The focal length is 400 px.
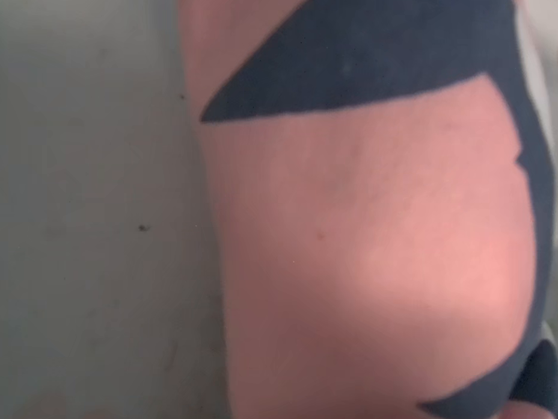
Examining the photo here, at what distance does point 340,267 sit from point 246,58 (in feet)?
0.096

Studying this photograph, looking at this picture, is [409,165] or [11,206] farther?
[11,206]

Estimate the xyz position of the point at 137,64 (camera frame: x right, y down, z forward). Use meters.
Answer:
(-0.027, -0.028, 0.090)

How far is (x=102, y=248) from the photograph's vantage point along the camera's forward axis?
0.087 metres

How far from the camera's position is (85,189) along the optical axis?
86mm

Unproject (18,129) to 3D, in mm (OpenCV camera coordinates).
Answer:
(-42, -13, 82)

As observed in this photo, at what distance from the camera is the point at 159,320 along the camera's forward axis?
91 mm

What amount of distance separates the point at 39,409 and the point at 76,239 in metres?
0.027

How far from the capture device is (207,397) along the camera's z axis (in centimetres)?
9.5

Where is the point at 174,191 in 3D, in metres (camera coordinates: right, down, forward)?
(-0.020, -0.004, 0.093)

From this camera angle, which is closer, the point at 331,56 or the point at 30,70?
the point at 331,56

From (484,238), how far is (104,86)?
7.5cm

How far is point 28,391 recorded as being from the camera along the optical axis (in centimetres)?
8.2

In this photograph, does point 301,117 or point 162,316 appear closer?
point 301,117

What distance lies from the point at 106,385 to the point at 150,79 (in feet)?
0.184

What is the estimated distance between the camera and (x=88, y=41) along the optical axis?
0.285 ft

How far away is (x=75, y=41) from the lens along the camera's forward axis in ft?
0.283

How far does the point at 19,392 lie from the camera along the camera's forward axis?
8.2cm

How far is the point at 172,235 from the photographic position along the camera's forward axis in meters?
0.093
